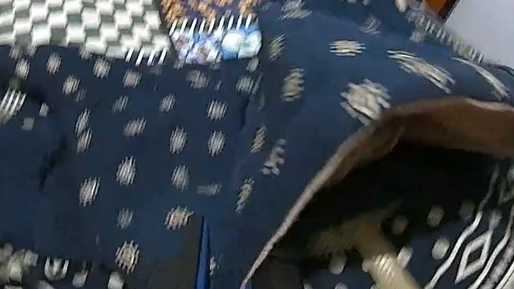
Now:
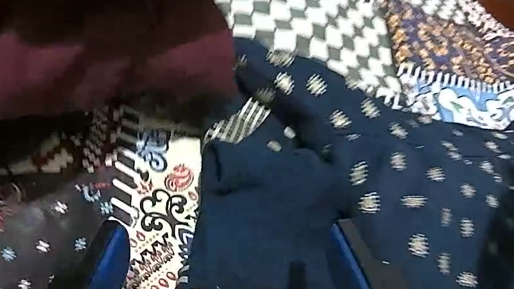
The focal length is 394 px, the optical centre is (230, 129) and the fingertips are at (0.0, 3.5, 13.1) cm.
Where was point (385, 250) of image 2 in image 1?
[104, 178]
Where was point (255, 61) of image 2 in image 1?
[0, 59]
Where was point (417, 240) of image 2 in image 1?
[126, 163]
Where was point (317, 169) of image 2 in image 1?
[44, 130]
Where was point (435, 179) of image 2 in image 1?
[165, 109]
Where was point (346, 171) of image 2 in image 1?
[71, 124]
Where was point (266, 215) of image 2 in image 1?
[0, 177]
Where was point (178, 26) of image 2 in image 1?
out of view
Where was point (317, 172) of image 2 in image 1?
[44, 132]
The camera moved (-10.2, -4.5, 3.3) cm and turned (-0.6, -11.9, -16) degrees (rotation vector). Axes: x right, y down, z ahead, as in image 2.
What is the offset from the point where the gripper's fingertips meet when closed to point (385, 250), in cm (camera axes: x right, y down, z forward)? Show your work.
In image 1: (104, 178)
Lens distortion: too large to triangulate
Depth: about 17.1 cm
Right of the camera: about 7.4 cm
Down from the camera: about 5.8 cm
From the fingertips = (right, down, depth) - fingertips = (7.4, 5.8, 17.1) - (0.0, 3.5, 13.1) = (7.4, 2.3, 4.0) cm
Between the fingers? no
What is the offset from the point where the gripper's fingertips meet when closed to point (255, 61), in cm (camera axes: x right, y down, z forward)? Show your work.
In image 1: (0, 59)
Lens distortion: too large to triangulate
Depth: about 22.8 cm
Right of the camera = (x - centre x) * depth / focal length = (255 - 230) * 22.8 / 394 = 1.4 cm
Down from the camera = (y - centre y) * depth / focal length = (61 - 129) * 22.8 / 394 = -3.9 cm
From the fingertips = (right, down, depth) - fingertips = (1.4, -3.9, 22.8) - (0.0, 3.5, 13.1) = (1.4, -7.4, 9.7) cm
Between the fingers? no
